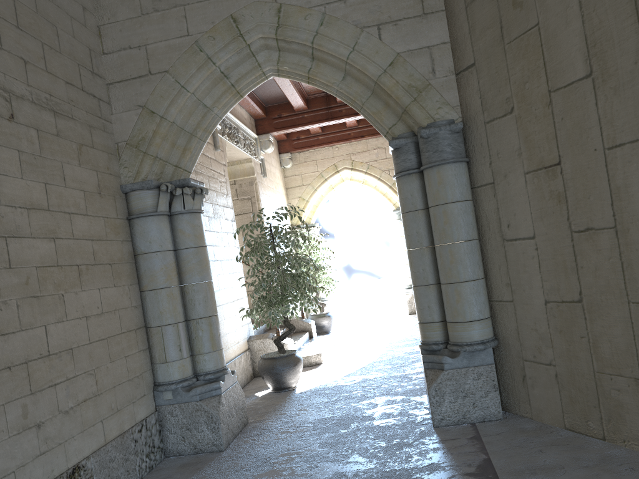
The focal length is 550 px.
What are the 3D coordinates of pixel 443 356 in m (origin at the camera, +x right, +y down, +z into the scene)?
(0.72, 0.53, 3.23)

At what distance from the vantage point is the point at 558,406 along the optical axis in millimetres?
2912

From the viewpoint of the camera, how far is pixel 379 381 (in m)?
4.65

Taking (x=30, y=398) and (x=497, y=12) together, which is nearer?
(x=30, y=398)

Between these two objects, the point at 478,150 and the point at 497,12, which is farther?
the point at 478,150

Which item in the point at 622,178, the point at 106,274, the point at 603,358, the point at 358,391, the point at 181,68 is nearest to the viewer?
the point at 622,178

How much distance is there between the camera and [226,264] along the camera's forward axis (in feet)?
17.7

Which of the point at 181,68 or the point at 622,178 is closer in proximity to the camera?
the point at 622,178

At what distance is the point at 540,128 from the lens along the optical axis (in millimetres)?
2749

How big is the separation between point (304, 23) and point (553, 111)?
1551mm

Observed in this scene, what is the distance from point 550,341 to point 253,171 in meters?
5.03

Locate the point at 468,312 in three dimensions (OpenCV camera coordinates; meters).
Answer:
(0.86, 0.27, 3.20)

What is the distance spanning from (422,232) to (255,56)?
1.54 m

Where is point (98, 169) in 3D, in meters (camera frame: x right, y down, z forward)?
(-1.29, -0.56, 3.24)

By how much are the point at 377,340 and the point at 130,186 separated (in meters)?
4.12

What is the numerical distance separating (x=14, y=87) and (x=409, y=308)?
7.19 metres

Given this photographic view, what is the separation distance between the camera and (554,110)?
265 cm

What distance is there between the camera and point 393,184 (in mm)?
9005

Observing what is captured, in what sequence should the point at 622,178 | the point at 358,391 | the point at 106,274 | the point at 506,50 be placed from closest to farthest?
the point at 622,178 < the point at 506,50 < the point at 106,274 < the point at 358,391

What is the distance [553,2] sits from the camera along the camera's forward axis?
2.56m

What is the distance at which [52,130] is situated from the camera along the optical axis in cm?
284

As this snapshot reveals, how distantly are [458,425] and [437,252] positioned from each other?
3.33 ft

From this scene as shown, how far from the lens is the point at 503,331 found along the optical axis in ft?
10.6
